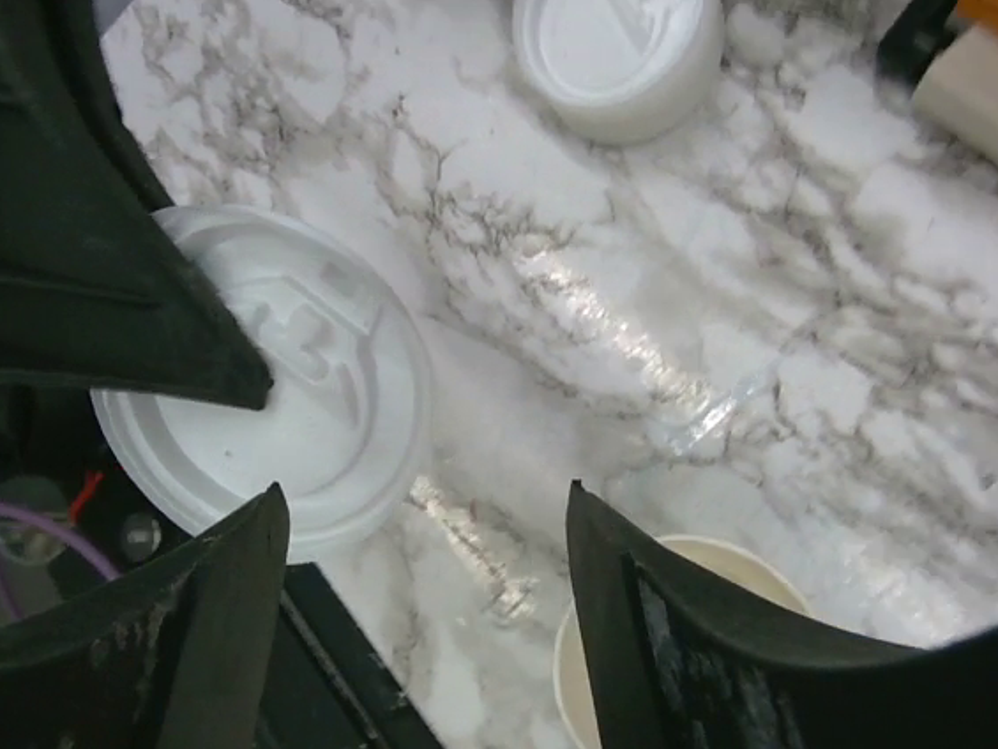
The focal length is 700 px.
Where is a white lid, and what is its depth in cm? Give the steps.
Location: (622, 60)
Edges: (521, 67), (718, 67)
Size in the image = 718 - 521 = 197 px
Physical size ≈ 9.7 cm
Distance = focal length · physical size / size in the image = 700 · 9.7 / 197 = 34.5 cm
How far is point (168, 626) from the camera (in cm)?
8.6
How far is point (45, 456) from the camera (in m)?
0.42
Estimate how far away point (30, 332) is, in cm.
17.2
